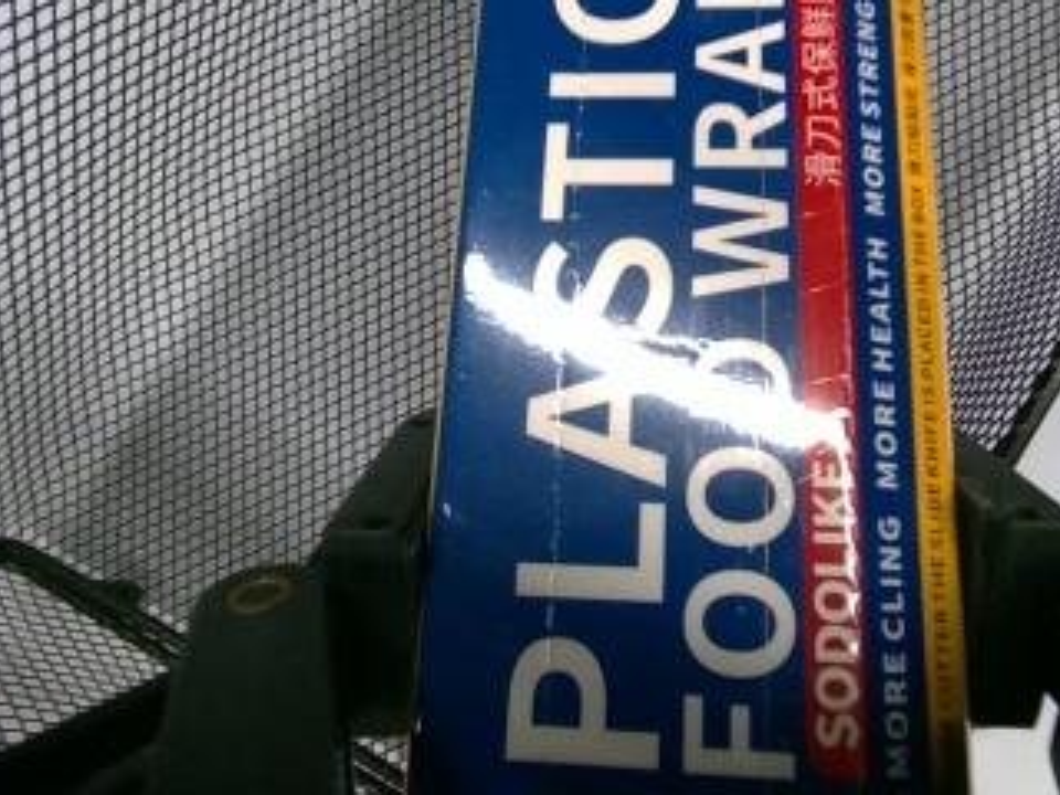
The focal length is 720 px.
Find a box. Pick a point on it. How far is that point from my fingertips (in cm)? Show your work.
Where the fingertips would meet: pixel (661, 439), depth ≈ 11.2 cm
Box: pixel (697, 611), depth ≈ 6.6 cm
Forward = object depth - fingertip depth = 6.6 - 11.2 = -4.6 cm
Right of the fingertips ≈ 0.0 cm
Down from the fingertips ≈ 1.3 cm
Straight-line distance = √(forward² + right² + down²) = √((-4.6)² + 0.0² + 1.3²) = 4.8 cm
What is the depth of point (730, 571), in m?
0.067
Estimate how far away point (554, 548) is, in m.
0.069
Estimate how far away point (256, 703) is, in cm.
5.3
